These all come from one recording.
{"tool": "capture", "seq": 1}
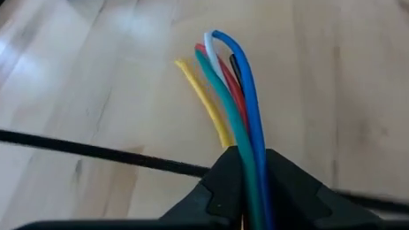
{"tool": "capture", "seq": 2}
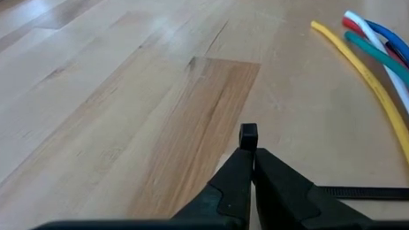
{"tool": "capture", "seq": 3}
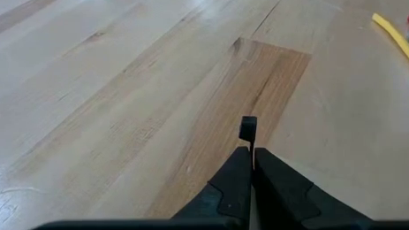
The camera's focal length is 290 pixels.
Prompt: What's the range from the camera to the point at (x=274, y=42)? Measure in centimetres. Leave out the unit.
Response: 17.7

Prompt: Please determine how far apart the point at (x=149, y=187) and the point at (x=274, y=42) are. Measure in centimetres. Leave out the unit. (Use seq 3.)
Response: 11.6

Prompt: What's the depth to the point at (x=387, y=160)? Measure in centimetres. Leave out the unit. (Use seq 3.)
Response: 11.3

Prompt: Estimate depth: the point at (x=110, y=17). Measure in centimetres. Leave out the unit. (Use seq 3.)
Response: 22.1

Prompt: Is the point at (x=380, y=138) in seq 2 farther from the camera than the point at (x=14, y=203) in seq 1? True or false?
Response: False.

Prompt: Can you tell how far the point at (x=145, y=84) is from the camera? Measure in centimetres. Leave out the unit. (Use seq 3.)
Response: 16.3

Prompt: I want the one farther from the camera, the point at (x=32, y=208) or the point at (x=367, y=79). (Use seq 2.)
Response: point at (x=367, y=79)

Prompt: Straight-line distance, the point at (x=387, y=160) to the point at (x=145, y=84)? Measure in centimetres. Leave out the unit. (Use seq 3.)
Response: 12.5

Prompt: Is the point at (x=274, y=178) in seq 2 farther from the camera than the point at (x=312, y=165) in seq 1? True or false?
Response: False.

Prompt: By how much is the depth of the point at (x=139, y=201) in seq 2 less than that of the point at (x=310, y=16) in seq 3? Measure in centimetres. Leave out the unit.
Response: 6.9

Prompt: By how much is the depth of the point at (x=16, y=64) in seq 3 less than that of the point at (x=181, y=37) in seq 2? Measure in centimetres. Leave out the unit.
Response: 3.2

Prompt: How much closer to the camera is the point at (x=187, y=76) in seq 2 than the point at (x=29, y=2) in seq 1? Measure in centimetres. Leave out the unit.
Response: 22.6

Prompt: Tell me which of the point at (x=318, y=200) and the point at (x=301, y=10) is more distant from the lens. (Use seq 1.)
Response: point at (x=301, y=10)

